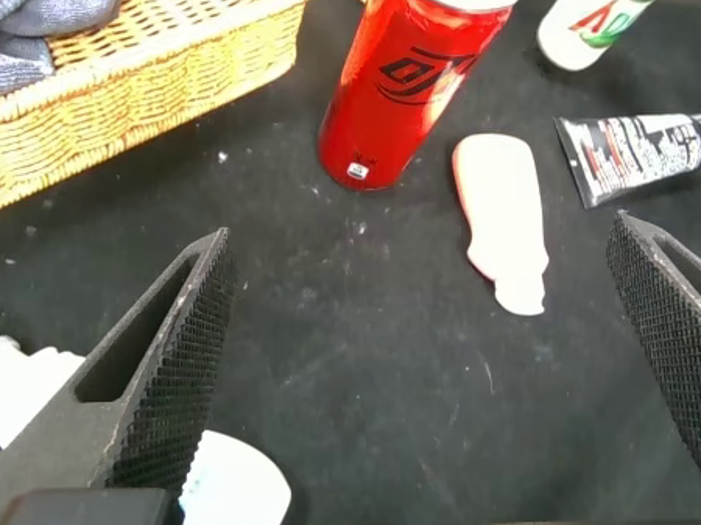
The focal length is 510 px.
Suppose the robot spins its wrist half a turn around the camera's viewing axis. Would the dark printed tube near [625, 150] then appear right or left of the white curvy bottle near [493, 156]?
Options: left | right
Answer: left
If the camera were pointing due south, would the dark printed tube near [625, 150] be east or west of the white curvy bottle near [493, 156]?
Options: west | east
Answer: west
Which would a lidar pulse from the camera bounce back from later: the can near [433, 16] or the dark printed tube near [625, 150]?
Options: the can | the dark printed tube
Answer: the dark printed tube
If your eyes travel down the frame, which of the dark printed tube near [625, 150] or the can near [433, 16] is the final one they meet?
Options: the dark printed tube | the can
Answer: the dark printed tube
